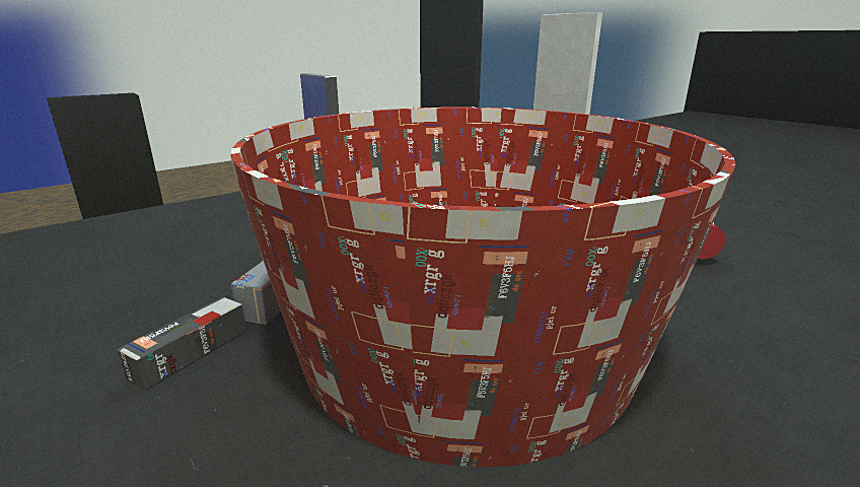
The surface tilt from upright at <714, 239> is 0°.
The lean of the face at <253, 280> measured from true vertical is 89°.
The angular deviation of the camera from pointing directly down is 67°.
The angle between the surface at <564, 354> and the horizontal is 81°.
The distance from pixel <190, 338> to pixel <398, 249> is 7 inches.
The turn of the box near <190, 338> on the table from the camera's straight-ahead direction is 31°.
